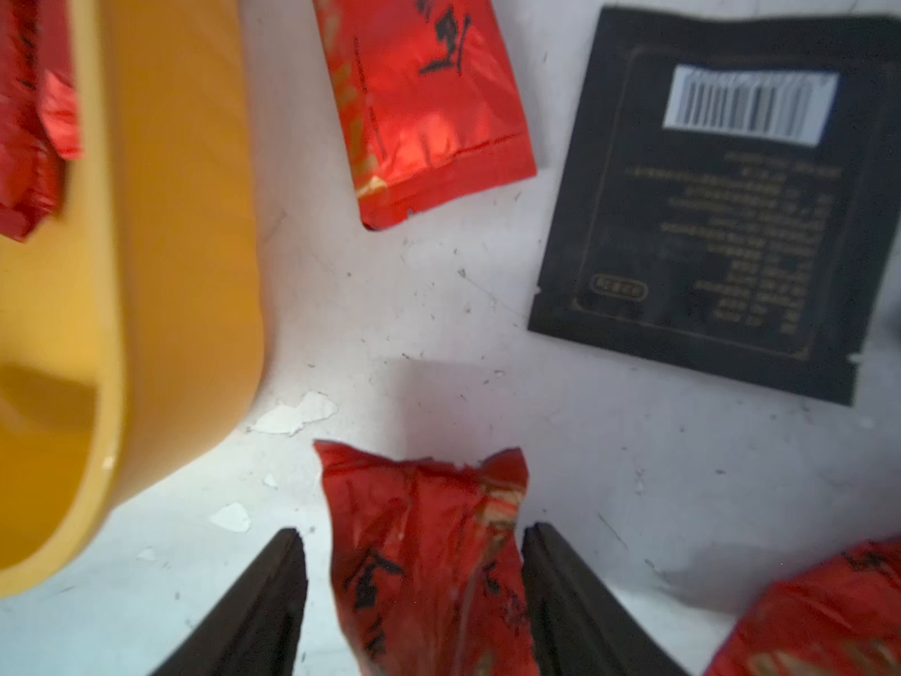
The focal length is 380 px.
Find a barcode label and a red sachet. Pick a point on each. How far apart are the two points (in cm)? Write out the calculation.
Barcode label: pixel (761, 104), depth ≈ 9.8 cm
Red sachet: pixel (427, 94), depth ≈ 10.9 cm
Gap across the image ≈ 8.7 cm
Depth gap = 10.9 − 9.8 = 1.1 cm
Total distance = √(gap across the image² + depth gap²) = √(8.7² + 1.1²) = 8.8 cm
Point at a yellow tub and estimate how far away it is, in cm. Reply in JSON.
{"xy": [70, 353], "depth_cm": 15.7}
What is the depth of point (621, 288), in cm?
10.8
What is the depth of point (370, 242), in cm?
12.8
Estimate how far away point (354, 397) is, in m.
0.13
